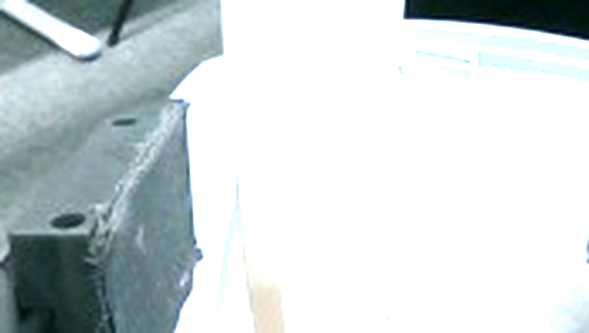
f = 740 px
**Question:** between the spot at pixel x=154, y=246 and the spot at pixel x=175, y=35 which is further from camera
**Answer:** the spot at pixel x=175, y=35

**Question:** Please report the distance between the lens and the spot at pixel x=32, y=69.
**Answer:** 1.9 m

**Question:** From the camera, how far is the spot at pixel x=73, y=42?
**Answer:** 2.0 m

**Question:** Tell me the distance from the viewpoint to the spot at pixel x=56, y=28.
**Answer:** 2.0 m

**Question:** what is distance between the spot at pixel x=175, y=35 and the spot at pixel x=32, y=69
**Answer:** 0.4 m

